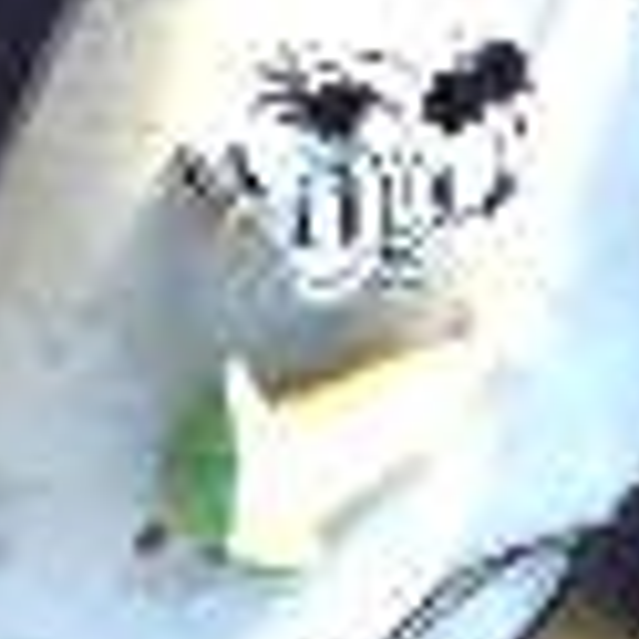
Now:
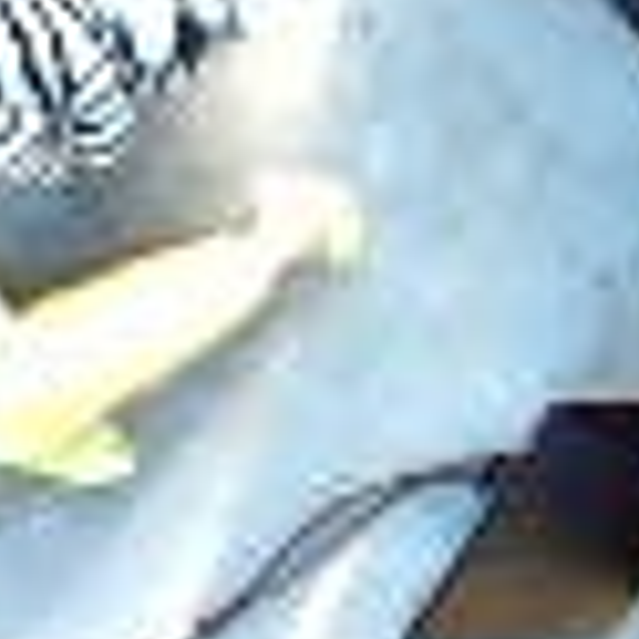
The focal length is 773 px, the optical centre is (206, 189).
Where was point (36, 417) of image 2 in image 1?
[277, 514]
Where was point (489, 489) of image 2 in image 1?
[571, 559]
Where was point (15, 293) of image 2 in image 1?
[270, 399]
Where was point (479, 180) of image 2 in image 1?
[620, 288]
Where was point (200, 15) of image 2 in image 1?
[514, 171]
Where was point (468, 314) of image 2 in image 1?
[593, 406]
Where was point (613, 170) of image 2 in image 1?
out of view
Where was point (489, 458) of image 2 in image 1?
[579, 530]
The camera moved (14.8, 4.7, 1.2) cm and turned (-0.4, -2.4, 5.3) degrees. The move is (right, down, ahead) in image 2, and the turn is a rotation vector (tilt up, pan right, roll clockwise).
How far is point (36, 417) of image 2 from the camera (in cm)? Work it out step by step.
Same point in image 1: (277, 514)
Lens distortion: too large to triangulate
Depth ≈ 34.8 cm
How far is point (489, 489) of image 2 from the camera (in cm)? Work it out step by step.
Same point in image 1: (571, 559)
Lens distortion: too large to triangulate
Depth ≈ 56.0 cm
